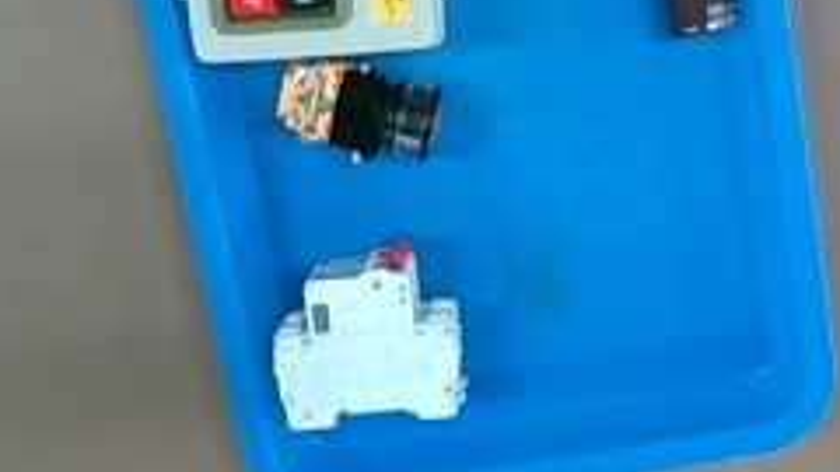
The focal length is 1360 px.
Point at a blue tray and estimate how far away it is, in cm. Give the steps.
Location: (614, 218)
Edge pixels: (177, 155), (792, 53)
Size in the image = sqrt((792 - 177)^2 + (155 - 53)^2) = 623 px
Physical size: about 26.0 cm
Depth = focal length * physical size / size in the image = 1360 * 26.0 / 623 = 56.8 cm
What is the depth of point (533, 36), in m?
0.587
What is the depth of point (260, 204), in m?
0.599
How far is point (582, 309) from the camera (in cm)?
61.4
